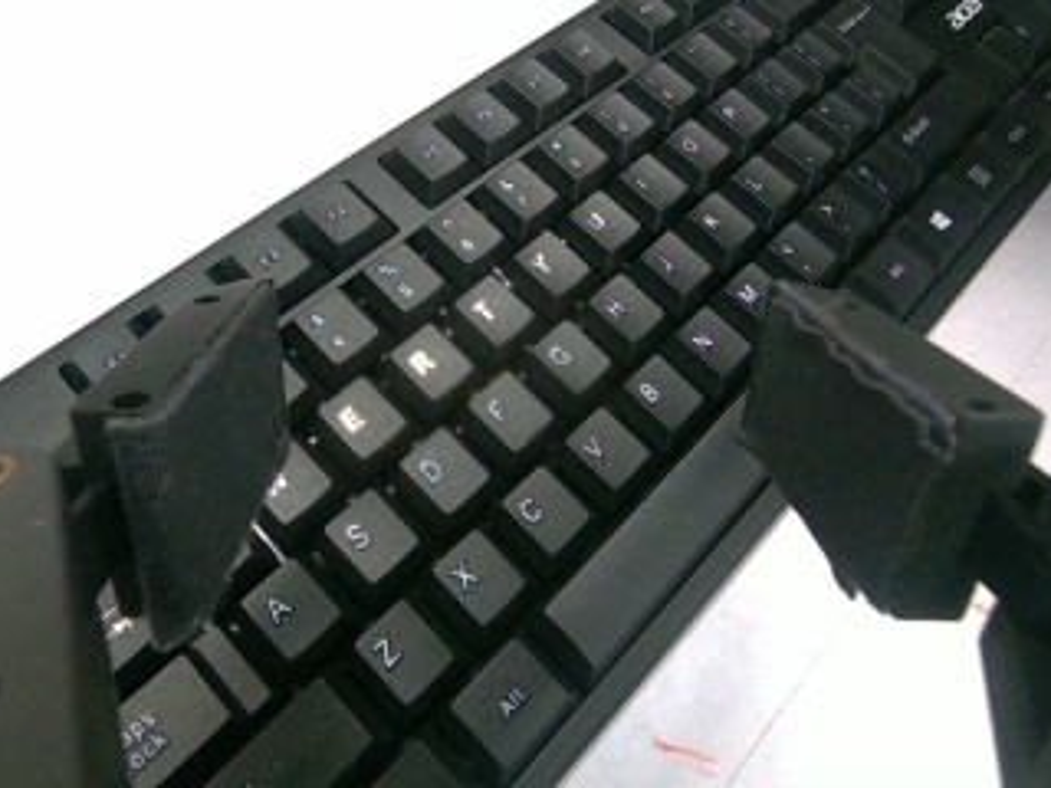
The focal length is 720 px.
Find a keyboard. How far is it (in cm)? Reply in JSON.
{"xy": [523, 264], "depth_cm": 16.1}
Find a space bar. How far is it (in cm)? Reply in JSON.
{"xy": [615, 592], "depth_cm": 13.6}
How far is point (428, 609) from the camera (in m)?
0.132
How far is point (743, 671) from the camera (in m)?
0.150
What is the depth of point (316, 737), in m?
0.119
